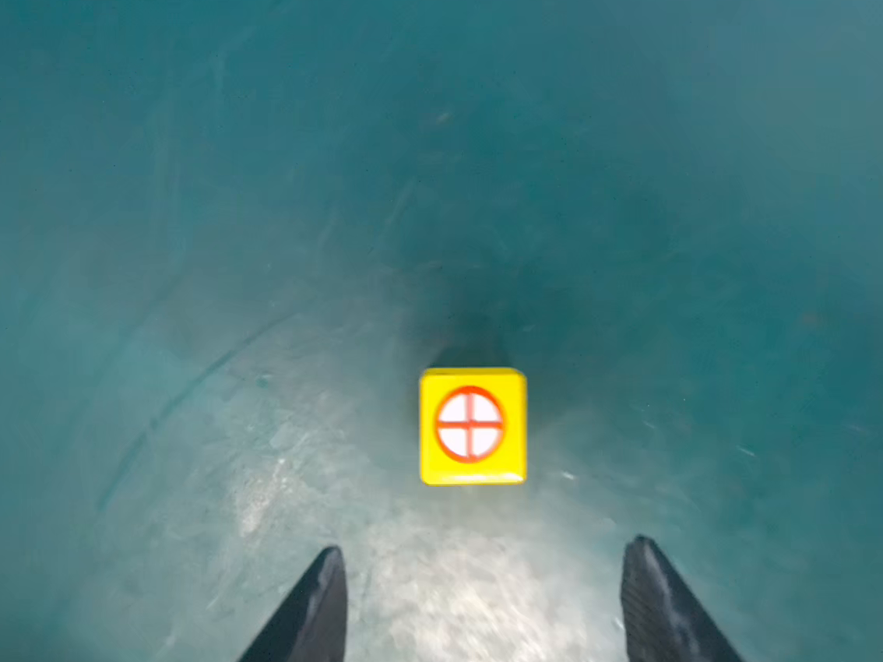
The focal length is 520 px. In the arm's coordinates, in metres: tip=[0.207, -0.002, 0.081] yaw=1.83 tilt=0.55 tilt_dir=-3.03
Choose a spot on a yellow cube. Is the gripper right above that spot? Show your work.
Yellow cube: at (473, 402)
Where the gripper would land: (460, 474)
Offset right in the picture ≈ 0.004 m
Offset up in the picture ≈ 0.019 m
Picture right, in the arm's axes = (cos(yaw), sin(yaw)) = (cos(1.83), sin(1.83)) = (-0.256, 0.967)
Picture up, in the arm's axes = (-sin(yaw), cos(yaw)) = (-0.967, -0.256)
Move = offset right * picture right + offset up * picture up = 0.004 * (-0.256, 0.967) + 0.019 * (-0.967, -0.256) = (-0.019, -0.001) m
Target = tip + move = (0.207, -0.002) + (-0.019, -0.001) = (0.188, -0.003) m
Length of the move = sqrt((-0.019)^2 + (-0.001)^2) = 0.019 m
Lined up (within 0.02 m)? 0.019 < 0.02, so yes
